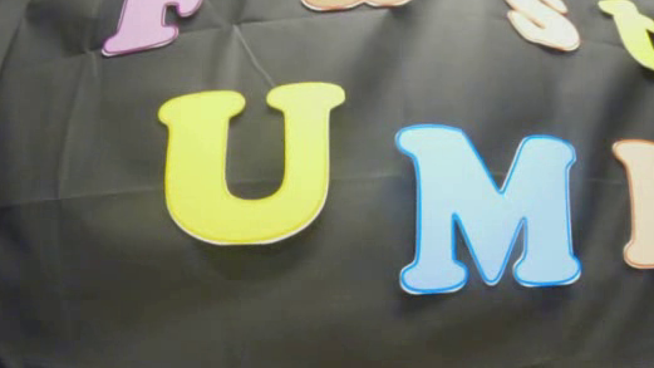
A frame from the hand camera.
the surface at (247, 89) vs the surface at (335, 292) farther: The surface at (247, 89).
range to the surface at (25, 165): 0.925 m.
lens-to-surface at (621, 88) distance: 0.774 m.
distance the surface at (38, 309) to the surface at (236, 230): 0.608 m.
